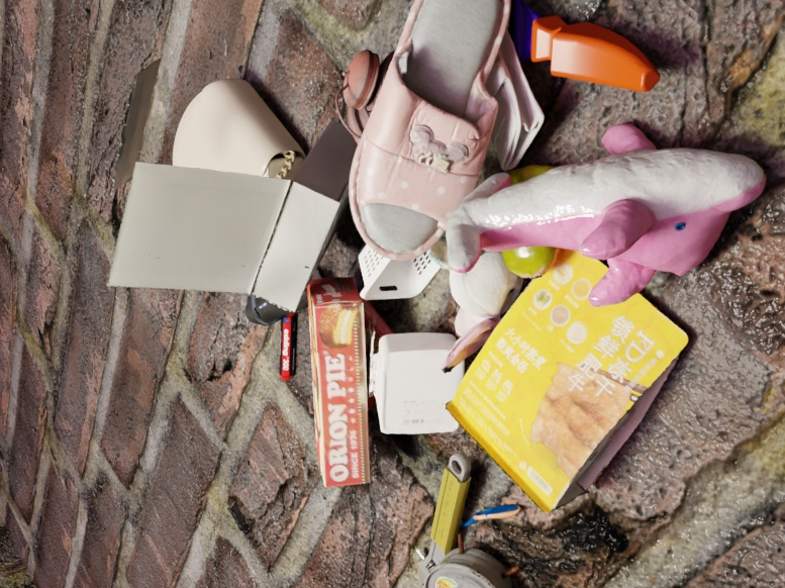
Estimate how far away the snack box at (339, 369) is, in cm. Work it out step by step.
Endpoints: (333, 277), (346, 485)
Actual size ≈ 25.4 cm
Apparent size = √((346 - 333)² + (485 - 277)²) = 208 px
Focal length ≈ 930 px
Distance from the camera = focal length × actual size / apparent size = 930 × 25.4 / 208 = 113.6 cm
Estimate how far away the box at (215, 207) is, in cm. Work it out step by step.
Endpoints: (123, 217), (339, 217)
Actual size ≈ 23.3 cm
Apparent size = 339 - 123 = 216 px
Distance from the camera = focal length × actual size / apparent size = 930 × 23.3 / 216 = 100.3 cm
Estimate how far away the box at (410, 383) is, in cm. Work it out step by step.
Endpoints: (416, 332), (416, 434)
Actual size ≈ 12.0 cm
Apparent size = 434 - 332 = 102 px
Distance from the camera = focal length × actual size / apparent size = 930 × 12.0 / 102 = 109.4 cm
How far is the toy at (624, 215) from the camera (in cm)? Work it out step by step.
Endpoints: (459, 272), (745, 155)
Actual size ≈ 26.3 cm
Apparent size = √((745 - 459)² + (272 - 155)²) = 309 px
Distance from the camera = focal length × actual size / apparent size = 930 × 26.3 / 309 = 79.2 cm
